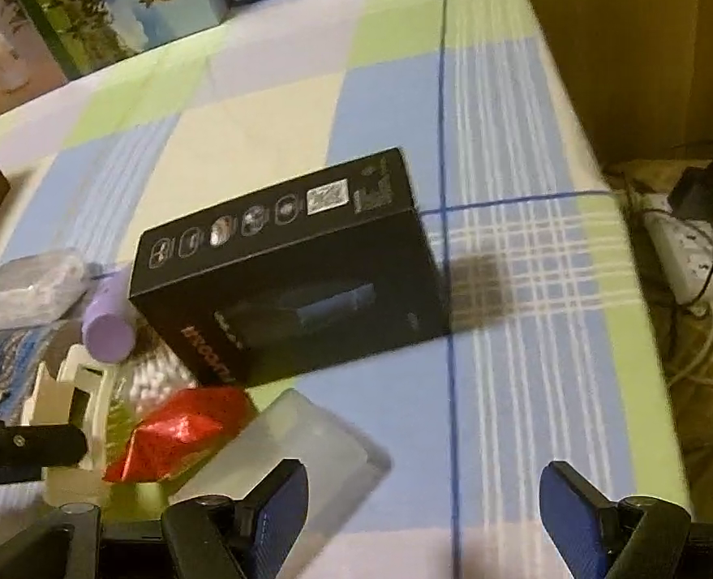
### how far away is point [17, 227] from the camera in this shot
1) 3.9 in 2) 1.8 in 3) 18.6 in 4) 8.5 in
3) 18.6 in

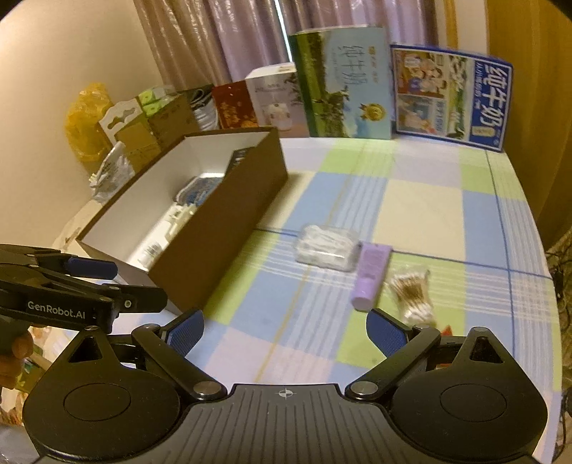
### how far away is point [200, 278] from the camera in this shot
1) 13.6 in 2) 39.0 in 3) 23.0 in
1) 13.6 in

